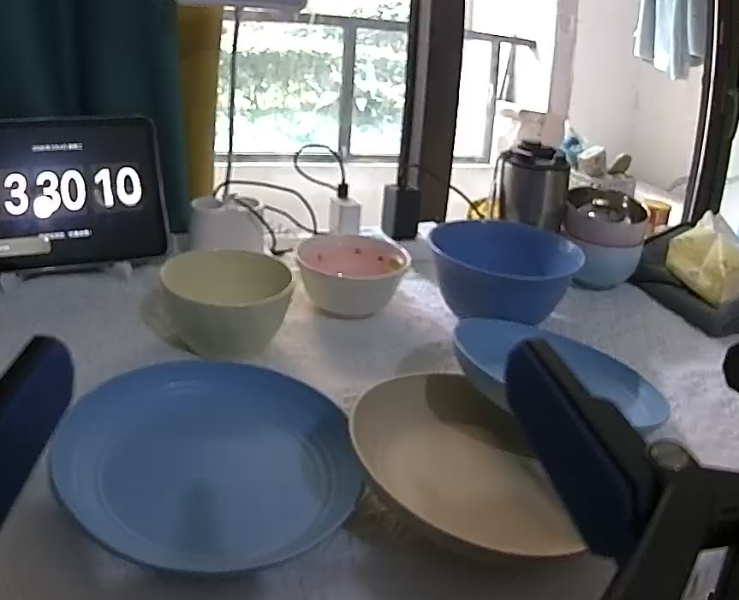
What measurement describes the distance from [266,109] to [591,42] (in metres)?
1.659

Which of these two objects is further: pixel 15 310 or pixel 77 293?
pixel 77 293

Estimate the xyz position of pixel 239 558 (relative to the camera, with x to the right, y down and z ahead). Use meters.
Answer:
(-0.062, 0.141, 0.251)

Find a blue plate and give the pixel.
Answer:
(203,466)

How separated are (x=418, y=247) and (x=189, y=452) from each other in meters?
0.436

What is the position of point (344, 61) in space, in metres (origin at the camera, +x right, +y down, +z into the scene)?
(-0.089, -1.028, 2.108)

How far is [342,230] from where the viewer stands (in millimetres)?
629

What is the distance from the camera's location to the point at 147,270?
1.844 ft

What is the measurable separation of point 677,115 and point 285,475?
2.674m

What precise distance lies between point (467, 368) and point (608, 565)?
17.2 cm

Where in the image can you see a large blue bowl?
[504,266]

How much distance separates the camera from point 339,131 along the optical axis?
225.8cm

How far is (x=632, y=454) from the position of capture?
81mm

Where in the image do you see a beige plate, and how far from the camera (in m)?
[460,466], 0.356 m

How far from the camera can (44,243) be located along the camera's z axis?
0.487 meters

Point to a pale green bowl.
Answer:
(226, 299)

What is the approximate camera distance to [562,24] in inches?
85.33

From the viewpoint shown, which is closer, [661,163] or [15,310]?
[15,310]

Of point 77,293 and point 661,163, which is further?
point 661,163

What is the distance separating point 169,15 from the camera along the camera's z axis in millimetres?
489

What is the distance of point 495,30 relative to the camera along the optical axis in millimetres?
2186
